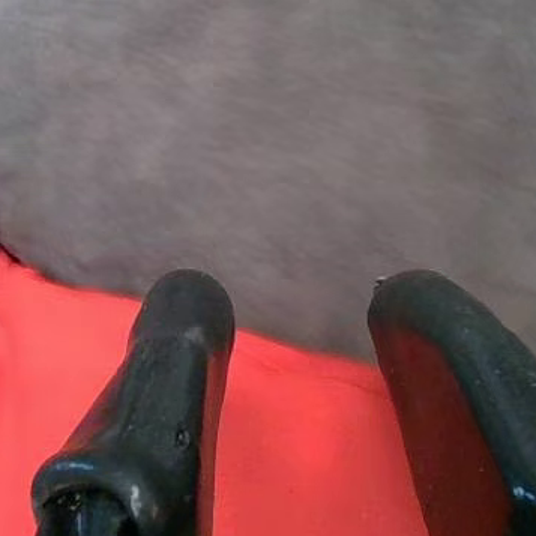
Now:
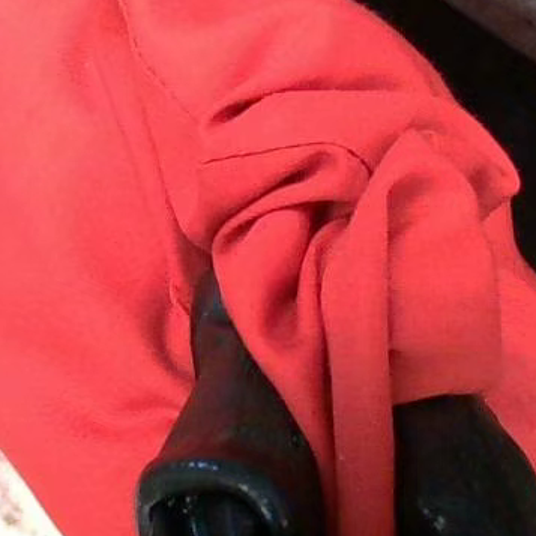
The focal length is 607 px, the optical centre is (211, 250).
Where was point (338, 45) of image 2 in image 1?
[48, 380]
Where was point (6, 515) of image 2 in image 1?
out of view
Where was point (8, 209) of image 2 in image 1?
out of view
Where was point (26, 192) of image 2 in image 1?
out of view
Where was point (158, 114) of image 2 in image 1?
out of view
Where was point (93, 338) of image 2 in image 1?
out of view
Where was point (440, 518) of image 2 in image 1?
on the gripper
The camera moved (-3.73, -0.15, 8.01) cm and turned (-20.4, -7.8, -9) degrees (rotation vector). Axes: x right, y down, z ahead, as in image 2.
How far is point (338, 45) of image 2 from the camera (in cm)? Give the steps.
Same point in image 1: (48, 380)
Lens distortion: small
Without the rotation = (48, 380) rotated by (20.4, 7.8, 9) degrees = (134, 141)
Shift in x = 134 - 338 = -204 px
Pixels from centre = 134 - 211 = -77 px
Depth = (focal length * move right - pixels from centre * move ahead) / shift = (607 * (-3.73) - (-77) * 8.01) / (-204) = (-2264.11 - (-616.77)) / (-204) = -1647.34 / (-204) = 8.1 cm
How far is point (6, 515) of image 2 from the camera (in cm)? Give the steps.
Same point in image 1: out of view, so can't triangulate
Depth: about 62.9 cm
